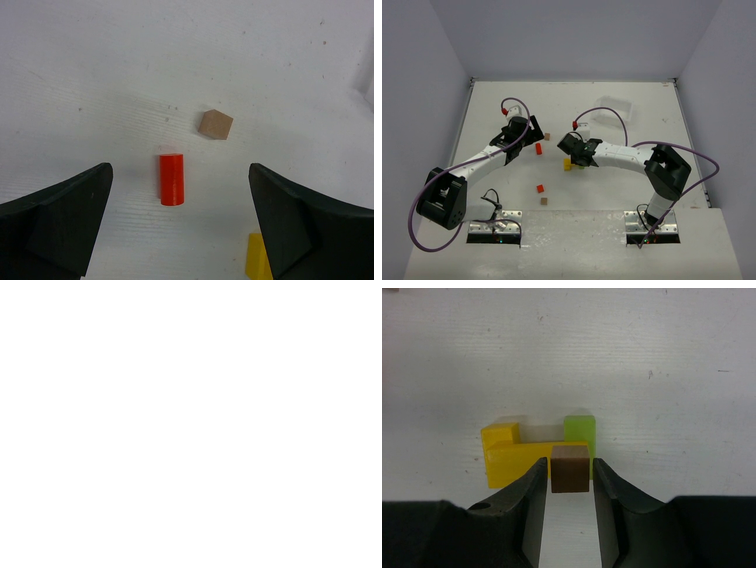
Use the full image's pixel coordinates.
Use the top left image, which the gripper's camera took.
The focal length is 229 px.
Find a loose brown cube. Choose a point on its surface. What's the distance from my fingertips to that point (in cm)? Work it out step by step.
Where the fingertips would meet: pixel (178, 179), depth: about 14.8 cm
Loose brown cube: pixel (215, 124), depth: about 23.5 cm
Ahead = object depth - fingertip depth = 23.5 - 14.8 = 8.7 cm
Right of the fingertips: about 3.4 cm
Down from the fingertips: about -4.2 cm
Total distance = sqrt(ahead^2 + right^2 + down^2) = sqrt(8.7^2 + 3.4^2 + (-4.2)^2) = 10.2 cm
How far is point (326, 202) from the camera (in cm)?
8.0
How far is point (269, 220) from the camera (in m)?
0.113
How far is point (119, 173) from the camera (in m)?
0.227
